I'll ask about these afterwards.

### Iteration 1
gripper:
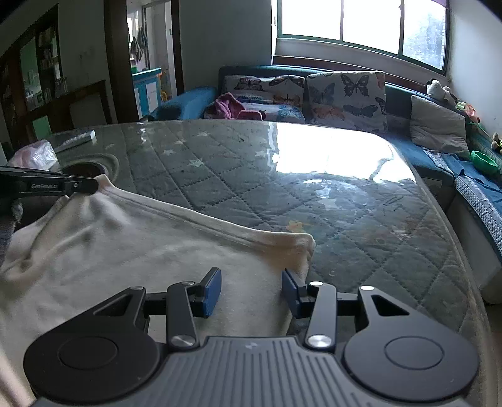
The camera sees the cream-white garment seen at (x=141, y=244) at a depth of twenty centimetres.
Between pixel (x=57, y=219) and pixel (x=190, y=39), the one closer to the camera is pixel (x=57, y=219).

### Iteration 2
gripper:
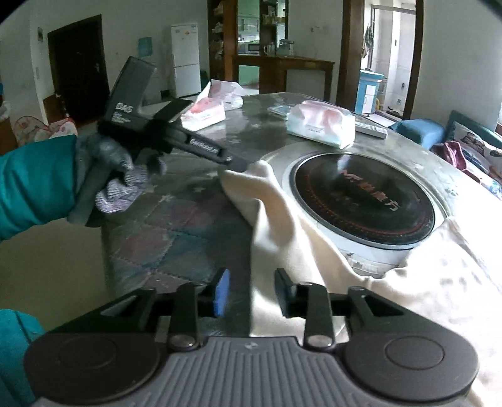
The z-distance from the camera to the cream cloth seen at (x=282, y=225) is twenty-two centimetres.

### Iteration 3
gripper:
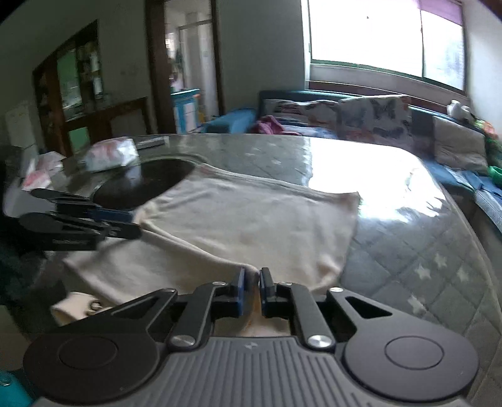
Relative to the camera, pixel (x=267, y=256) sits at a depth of twenty-three centimetres.
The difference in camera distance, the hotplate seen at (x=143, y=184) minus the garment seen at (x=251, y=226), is fifteen centimetres.
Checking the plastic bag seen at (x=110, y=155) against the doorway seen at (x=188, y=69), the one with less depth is the plastic bag.
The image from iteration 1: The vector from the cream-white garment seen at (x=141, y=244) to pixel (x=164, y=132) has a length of thirty-four centimetres.

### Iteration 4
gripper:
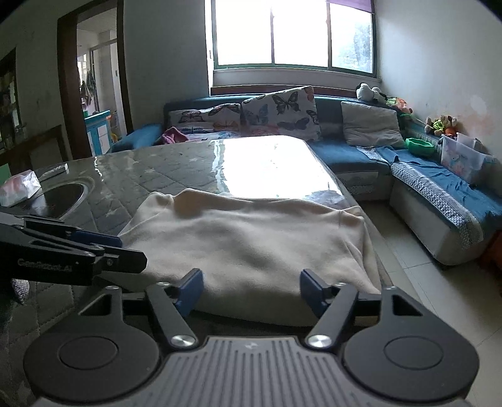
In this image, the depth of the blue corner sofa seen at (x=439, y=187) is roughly one hundred one centimetres.
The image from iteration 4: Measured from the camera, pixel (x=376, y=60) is two hundred nineteen centimetres away.
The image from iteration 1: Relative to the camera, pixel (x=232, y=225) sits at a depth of twenty-two centimetres.
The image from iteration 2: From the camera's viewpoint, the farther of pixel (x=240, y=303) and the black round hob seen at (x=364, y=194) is the black round hob seen at (x=364, y=194).
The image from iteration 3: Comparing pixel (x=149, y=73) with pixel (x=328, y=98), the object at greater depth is pixel (x=149, y=73).
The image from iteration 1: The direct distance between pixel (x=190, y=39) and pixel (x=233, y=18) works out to forty-one centimetres.
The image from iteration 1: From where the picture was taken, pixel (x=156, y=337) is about twelve centimetres away.
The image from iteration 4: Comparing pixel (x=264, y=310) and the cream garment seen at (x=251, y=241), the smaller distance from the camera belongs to pixel (x=264, y=310).
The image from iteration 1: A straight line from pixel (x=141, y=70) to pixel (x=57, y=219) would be three hundred eighty-eight centimetres long.
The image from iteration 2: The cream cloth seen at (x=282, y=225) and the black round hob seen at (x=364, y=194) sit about sixteen centimetres from each other.
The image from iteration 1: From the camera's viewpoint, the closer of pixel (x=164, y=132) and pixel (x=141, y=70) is pixel (x=164, y=132).
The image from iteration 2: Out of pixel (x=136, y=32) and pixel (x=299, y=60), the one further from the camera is pixel (x=136, y=32).
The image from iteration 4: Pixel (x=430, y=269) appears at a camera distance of one hundred centimetres.
